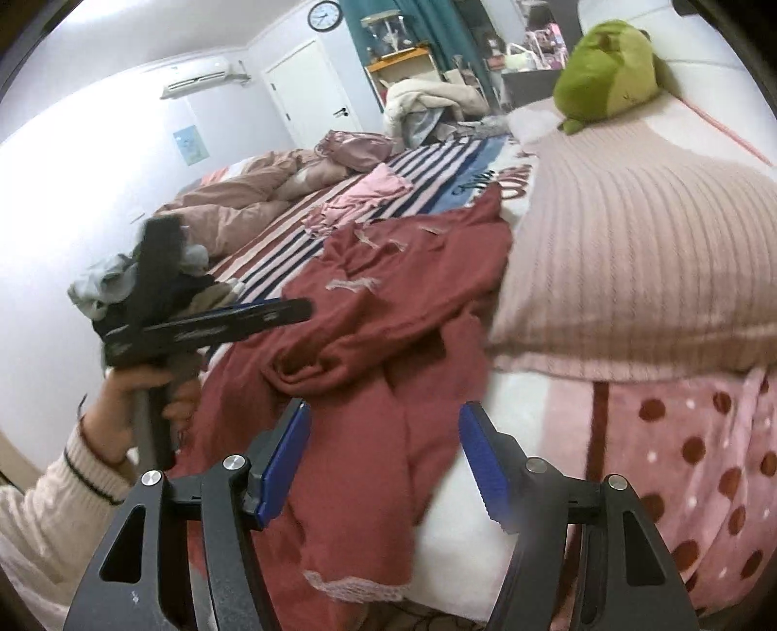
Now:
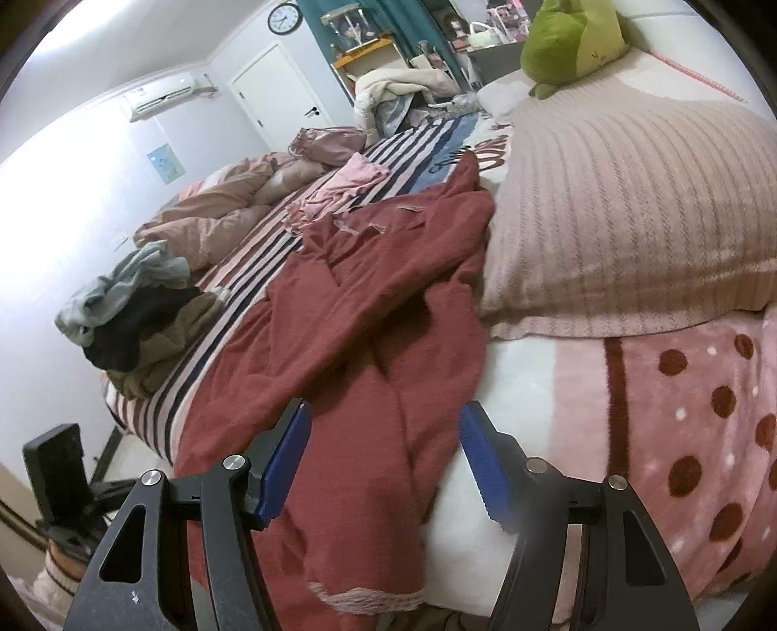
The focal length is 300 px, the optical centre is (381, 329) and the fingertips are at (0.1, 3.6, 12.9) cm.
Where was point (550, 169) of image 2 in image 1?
[568, 218]
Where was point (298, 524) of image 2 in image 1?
[299, 516]
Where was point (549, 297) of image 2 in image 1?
[550, 338]
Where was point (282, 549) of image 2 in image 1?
[281, 538]
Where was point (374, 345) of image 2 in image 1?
[384, 361]
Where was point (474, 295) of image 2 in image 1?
[482, 328]
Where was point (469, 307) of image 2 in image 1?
[477, 338]
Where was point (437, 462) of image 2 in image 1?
[434, 472]
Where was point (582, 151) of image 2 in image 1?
[600, 204]
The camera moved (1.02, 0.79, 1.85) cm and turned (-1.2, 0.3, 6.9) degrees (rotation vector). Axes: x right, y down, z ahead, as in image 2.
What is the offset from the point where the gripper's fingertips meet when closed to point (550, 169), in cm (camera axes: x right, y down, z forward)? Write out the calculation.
In image 1: (568, 218)
Lens distortion: too large to triangulate
Depth by eye ≈ 16.2 cm
Right of the camera ≈ 11.7 cm
Down from the camera ≈ -11.1 cm
From the fingertips = (right, down, depth) − fingertips = (11.7, -11.1, 16.2) − (0.1, 3.6, 12.9) = (11.6, -14.7, 3.3) cm
If I closed now, would that point be between the fingertips? no
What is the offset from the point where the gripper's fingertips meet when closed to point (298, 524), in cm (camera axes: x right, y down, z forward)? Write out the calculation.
In image 1: (299, 516)
Lens distortion: too large to triangulate
Depth by eye ≈ 13.9 cm
Right of the camera ≈ -4.7 cm
Down from the camera ≈ 11.1 cm
From the fingertips = (right, down, depth) − fingertips = (-4.7, 11.1, 13.9) − (0.1, 3.6, 12.9) = (-4.8, 7.5, 1.0) cm
If I closed now, would that point be between the fingertips? no
